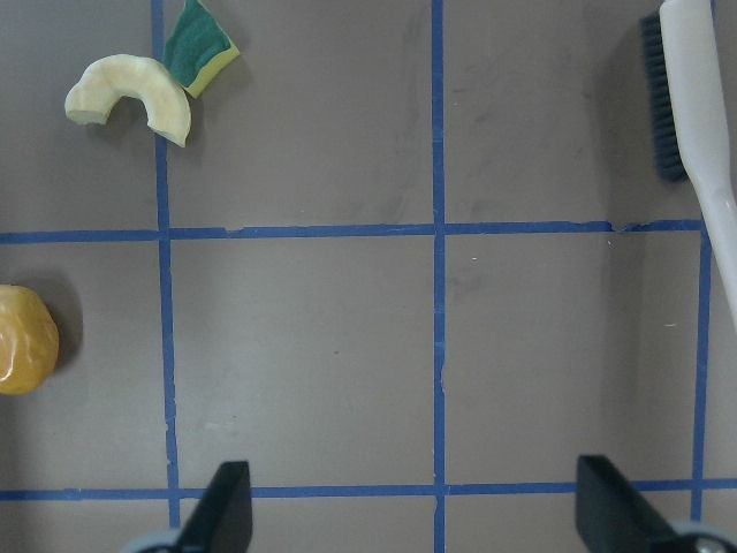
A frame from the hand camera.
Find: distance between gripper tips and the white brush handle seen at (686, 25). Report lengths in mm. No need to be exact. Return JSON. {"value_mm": 426}
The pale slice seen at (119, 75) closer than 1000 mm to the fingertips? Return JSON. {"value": true}
